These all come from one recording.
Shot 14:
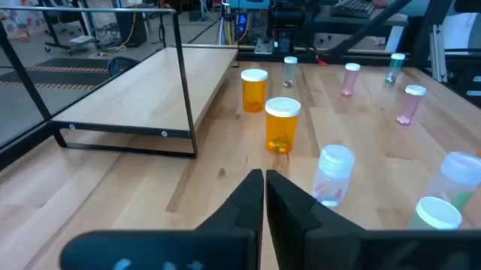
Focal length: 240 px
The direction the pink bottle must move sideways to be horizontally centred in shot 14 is left.
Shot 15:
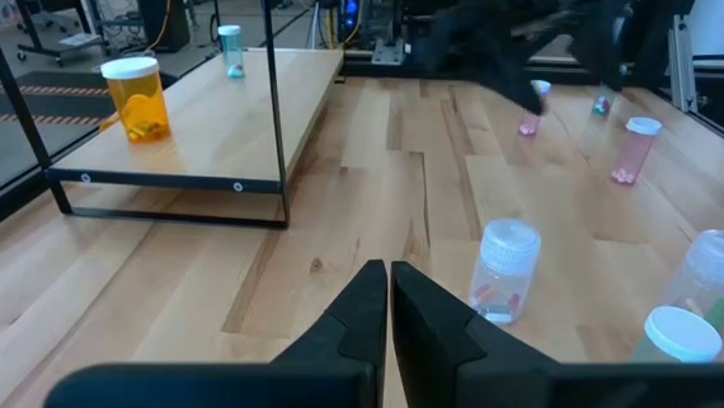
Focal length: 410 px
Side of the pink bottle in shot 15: right.
